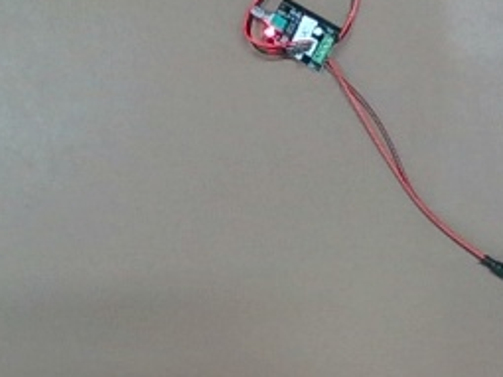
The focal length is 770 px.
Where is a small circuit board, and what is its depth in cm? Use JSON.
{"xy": [306, 32], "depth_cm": 55.8}
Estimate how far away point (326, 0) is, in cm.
56.6
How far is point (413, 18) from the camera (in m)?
0.564
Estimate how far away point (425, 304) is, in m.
0.592
